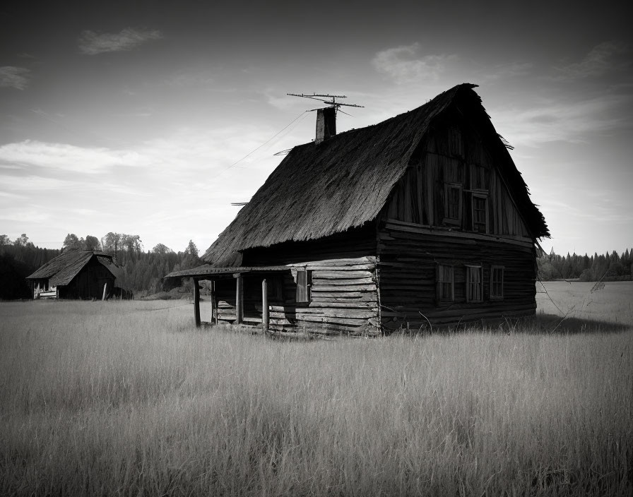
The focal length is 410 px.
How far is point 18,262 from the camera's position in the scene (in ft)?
160

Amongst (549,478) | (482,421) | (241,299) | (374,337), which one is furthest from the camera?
(241,299)

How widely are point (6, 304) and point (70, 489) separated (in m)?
37.0

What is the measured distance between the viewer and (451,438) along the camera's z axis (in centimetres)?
425

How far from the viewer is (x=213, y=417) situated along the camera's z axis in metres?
4.62

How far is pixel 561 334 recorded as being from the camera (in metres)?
11.2

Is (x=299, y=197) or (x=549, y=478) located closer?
(x=549, y=478)

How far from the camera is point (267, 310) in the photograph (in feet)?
45.4

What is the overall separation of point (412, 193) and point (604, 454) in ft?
32.3

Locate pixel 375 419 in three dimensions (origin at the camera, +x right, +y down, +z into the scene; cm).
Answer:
(67, 193, 461)

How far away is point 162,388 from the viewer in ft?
20.3

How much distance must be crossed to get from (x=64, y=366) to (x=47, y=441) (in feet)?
12.3

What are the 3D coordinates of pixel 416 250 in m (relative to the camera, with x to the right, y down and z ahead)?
(3.19, 0.06, 13.04)

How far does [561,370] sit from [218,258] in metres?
13.3

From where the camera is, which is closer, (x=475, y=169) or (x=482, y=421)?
(x=482, y=421)

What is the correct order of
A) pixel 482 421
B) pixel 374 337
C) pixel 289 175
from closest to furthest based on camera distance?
pixel 482 421, pixel 374 337, pixel 289 175

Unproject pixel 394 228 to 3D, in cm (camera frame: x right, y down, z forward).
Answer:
(237, -61, 1238)

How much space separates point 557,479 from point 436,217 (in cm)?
1065

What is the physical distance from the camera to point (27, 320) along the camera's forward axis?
18.0 m

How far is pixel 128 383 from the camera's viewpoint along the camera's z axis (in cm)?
627

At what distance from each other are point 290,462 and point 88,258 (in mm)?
44361

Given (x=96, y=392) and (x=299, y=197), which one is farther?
(x=299, y=197)

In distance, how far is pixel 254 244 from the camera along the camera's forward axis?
15.6 metres
